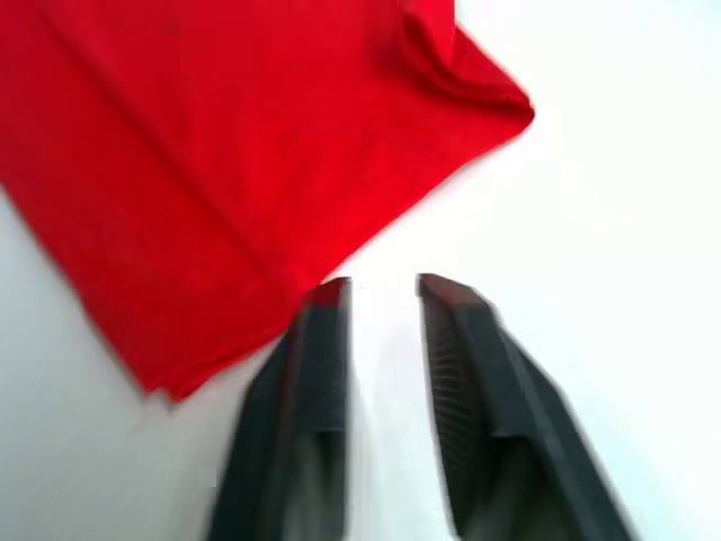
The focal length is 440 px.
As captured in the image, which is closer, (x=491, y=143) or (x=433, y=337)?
(x=433, y=337)

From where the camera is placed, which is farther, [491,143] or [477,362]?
[491,143]

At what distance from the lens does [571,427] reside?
0.061 m

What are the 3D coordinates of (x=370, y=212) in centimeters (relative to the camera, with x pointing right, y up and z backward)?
(0.3, 1.9, -15.3)

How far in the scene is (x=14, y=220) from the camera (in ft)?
0.435

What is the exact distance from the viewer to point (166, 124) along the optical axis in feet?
0.523

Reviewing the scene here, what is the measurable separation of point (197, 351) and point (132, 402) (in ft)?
0.067

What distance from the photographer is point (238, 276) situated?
0.428 ft

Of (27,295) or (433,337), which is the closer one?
(433,337)

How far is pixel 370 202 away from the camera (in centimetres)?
15.5

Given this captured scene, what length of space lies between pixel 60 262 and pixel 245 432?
97mm

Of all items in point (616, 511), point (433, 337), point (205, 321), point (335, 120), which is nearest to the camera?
point (616, 511)

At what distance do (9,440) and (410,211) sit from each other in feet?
0.443

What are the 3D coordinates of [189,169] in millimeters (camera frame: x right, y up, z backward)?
(-59, 33, -151)

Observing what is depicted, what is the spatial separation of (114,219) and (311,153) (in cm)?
6.9

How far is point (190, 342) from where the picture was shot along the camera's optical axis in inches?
4.57

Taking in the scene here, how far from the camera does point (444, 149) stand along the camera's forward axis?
0.590ft

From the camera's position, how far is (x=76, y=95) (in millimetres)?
158

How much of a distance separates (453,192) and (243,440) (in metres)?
0.142

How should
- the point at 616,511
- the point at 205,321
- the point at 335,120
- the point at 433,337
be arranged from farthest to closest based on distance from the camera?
1. the point at 335,120
2. the point at 205,321
3. the point at 433,337
4. the point at 616,511

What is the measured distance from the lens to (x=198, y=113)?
0.165 m

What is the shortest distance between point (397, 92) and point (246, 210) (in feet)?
0.295

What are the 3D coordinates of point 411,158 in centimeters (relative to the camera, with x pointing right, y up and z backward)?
(2.0, 4.2, -17.2)
